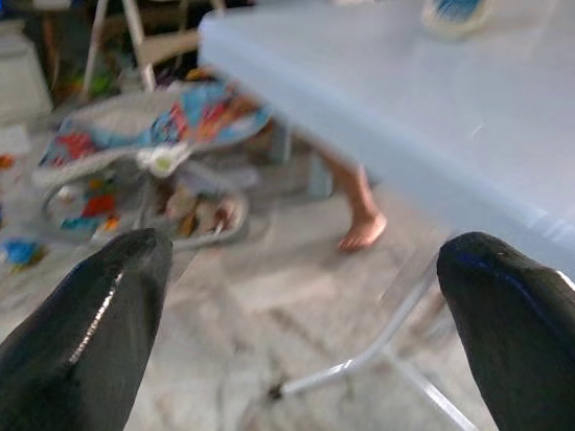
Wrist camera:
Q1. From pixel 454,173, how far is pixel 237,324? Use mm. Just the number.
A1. 841

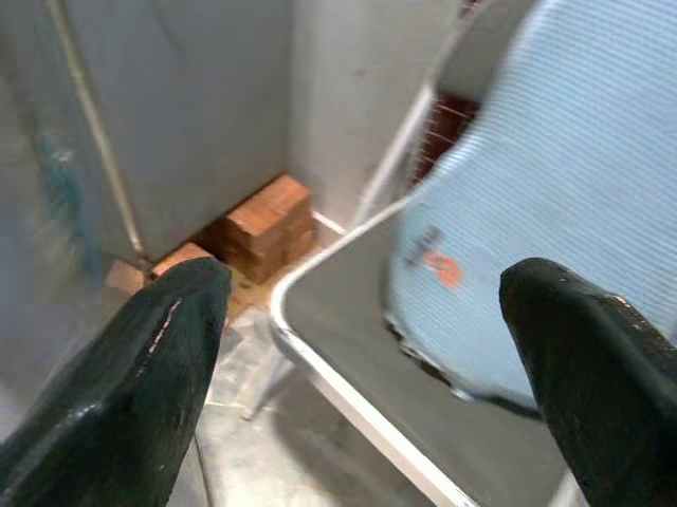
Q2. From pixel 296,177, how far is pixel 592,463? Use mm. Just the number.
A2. 1007

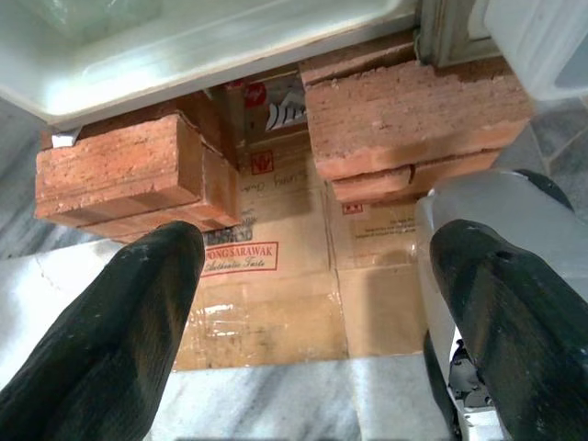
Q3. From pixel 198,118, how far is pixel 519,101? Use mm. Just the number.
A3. 378

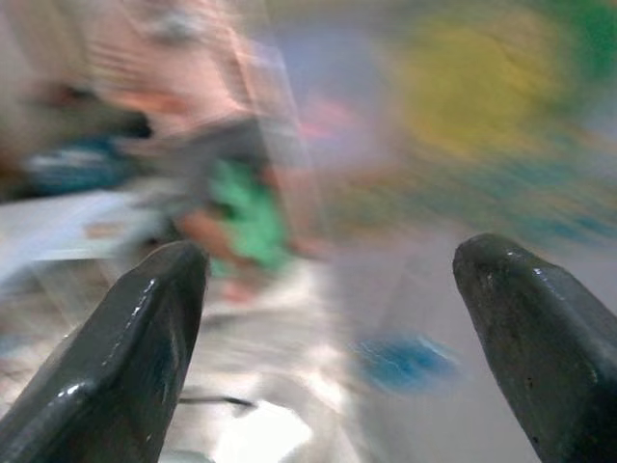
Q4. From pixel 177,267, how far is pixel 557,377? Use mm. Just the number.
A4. 71

